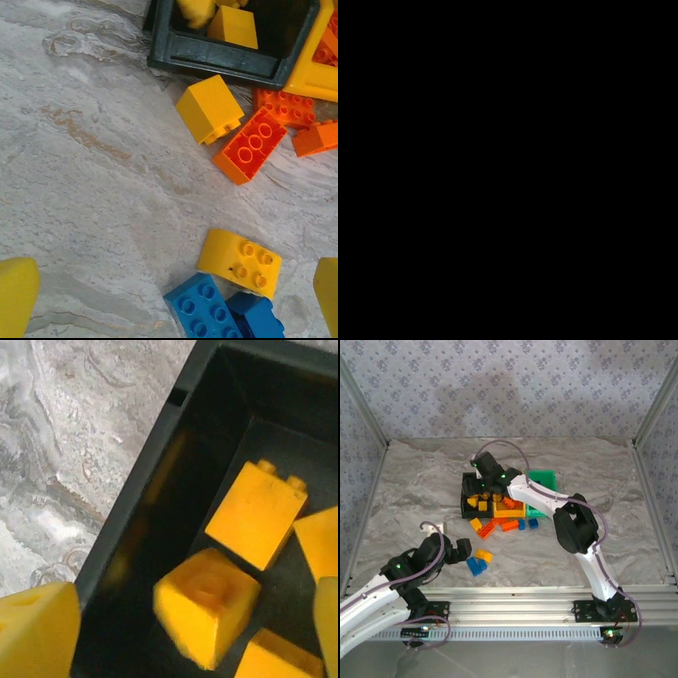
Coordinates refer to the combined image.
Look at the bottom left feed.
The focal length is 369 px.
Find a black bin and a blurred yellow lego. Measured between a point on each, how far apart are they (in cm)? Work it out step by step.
Black bin: pixel (172, 420), depth ≈ 13.9 cm
Blurred yellow lego: pixel (205, 604), depth ≈ 15.1 cm
Gap in the image plane ≈ 7.5 cm
Depth gap = 15.1 - 13.9 = 1.2 cm
Distance = √(gap in the image plane² + depth gap²) = √(7.5² + 1.2²) = 7.6 cm
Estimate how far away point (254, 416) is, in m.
0.207
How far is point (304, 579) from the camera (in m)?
0.181
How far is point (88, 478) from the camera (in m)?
0.238
